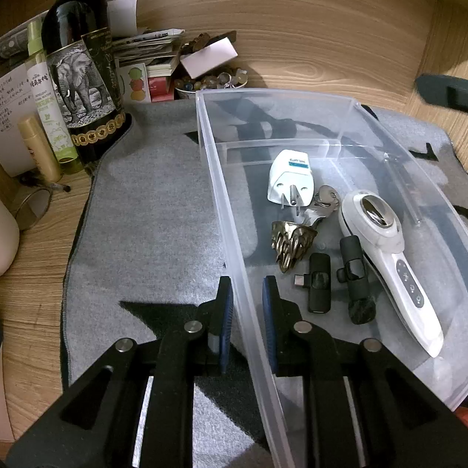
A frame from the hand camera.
**To grasp the white plug adapter, what opening width is needed, in cm?**
3.6 centimeters.

**What's the z-distance of the white plug adapter from the camera, in cm?**
16.6 centimeters.

**Estimate the camera's range to the keys. (Unit: cm)**
18.9 centimeters.

